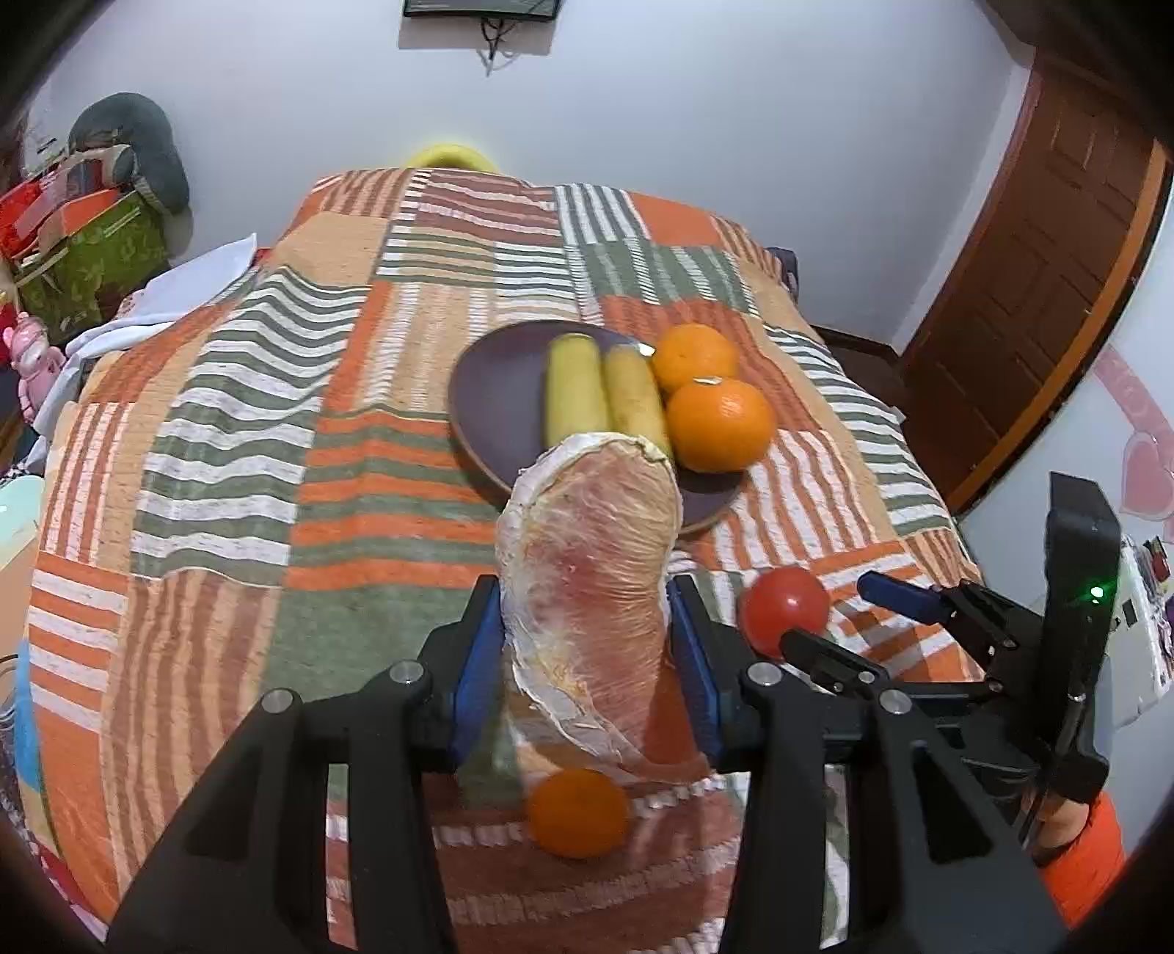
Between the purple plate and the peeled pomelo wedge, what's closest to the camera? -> the peeled pomelo wedge
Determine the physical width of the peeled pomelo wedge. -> ~1.6 inches
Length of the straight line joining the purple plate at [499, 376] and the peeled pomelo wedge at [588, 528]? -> ~8.1 inches
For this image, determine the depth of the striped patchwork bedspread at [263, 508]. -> ~7.6 inches
